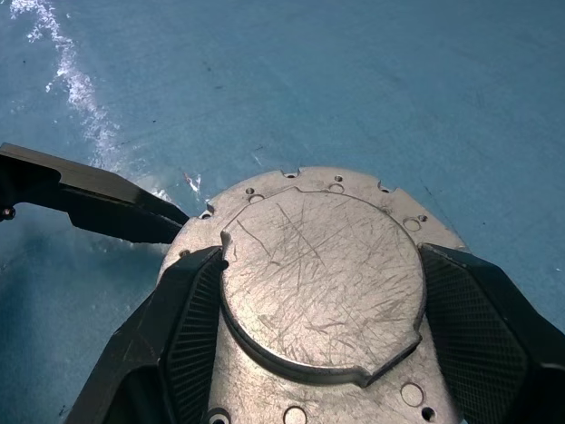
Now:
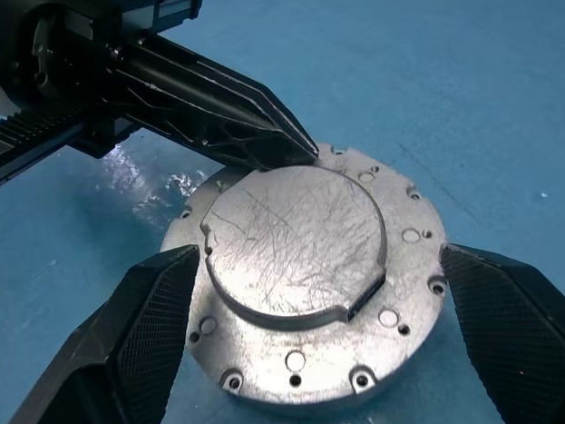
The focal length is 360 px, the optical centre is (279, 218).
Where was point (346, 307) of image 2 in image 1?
[370, 372]
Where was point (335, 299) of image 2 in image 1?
[358, 358]
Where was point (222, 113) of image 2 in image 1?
moved
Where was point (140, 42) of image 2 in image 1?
moved
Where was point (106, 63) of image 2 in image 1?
moved
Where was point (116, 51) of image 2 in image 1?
moved
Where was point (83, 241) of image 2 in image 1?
hidden
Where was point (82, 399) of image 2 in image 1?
on the gripper
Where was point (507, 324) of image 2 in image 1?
on the gripper
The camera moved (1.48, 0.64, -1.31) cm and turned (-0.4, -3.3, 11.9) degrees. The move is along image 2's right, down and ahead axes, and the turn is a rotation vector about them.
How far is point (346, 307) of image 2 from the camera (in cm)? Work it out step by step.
In image 1: (370, 372)
Lens distortion: small
With the camera's turn undone = (370, 372) rotated by (0.4, 3.3, -11.9) degrees = (422, 347)
Parallax in x = 422 - 346 = 76 px
Pixels from centre = 422 - 279 = 143 px
Depth = (focal length * move right - pixels from centre * move ahead) / parallax = (360 * 1.48 - 143 * (-1.31)) / 76 = (532.8 - (-187.33)) / 76 = 720.13 / 76 = 9.5 cm
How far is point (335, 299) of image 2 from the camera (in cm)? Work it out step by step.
In image 1: (358, 358)
Lens distortion: small
With the camera's turn undone = (358, 358) rotated by (0.4, 3.3, -11.9) degrees = (407, 336)
Parallax in x = 407 - 335 = 72 px
Pixels from centre = 407 - 279 = 128 px
Depth = (focal length * move right - pixels from centre * move ahead) / parallax = (360 * 1.48 - 128 * (-1.31)) / 72 = (532.8 - (-167.68)) / 72 = 700.48 / 72 = 9.7 cm
